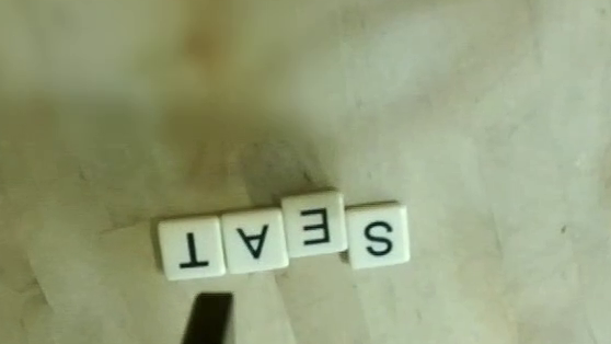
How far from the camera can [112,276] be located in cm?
24.6

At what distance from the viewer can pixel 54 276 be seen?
0.801 ft

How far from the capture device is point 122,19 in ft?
0.748

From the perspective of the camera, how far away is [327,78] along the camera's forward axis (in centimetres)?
23.6

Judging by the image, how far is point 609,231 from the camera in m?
0.254

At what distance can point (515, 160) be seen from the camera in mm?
246

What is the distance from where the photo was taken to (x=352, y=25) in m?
0.233

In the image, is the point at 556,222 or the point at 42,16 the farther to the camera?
the point at 556,222

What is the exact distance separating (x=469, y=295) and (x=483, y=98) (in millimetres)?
63

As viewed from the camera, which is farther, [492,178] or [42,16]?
[492,178]

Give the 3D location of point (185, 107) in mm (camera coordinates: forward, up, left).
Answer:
(235, 18, 35)

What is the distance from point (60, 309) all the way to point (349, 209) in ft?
0.312

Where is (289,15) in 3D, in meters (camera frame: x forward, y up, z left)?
(0.231, 0.044, 0.005)

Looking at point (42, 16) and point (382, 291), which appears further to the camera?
point (382, 291)

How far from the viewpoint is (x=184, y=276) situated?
0.245 metres

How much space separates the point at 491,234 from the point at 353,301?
0.048m

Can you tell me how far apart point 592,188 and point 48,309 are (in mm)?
173
